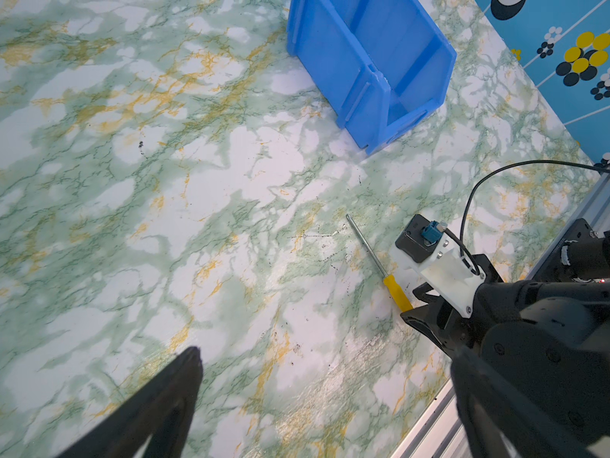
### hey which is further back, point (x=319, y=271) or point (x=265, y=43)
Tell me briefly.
Point (x=265, y=43) is further away.

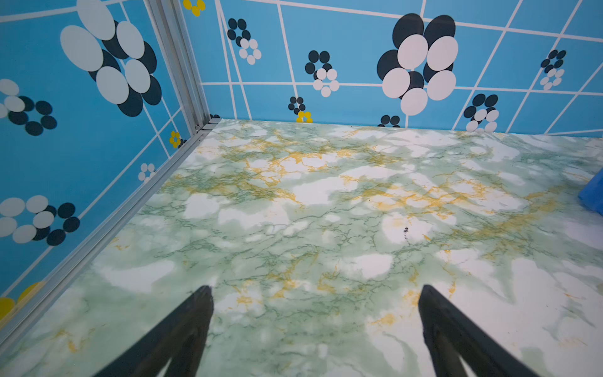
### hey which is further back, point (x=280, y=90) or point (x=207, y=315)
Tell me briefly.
Point (x=280, y=90) is further away.

